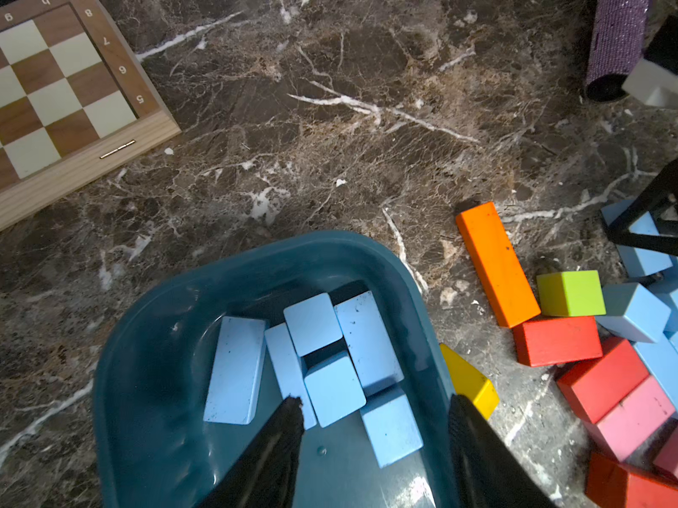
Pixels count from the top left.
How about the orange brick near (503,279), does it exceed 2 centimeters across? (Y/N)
Y
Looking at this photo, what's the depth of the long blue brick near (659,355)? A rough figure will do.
22 centimeters
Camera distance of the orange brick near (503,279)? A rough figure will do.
22 centimeters
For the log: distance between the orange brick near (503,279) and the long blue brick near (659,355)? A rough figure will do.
13 centimeters
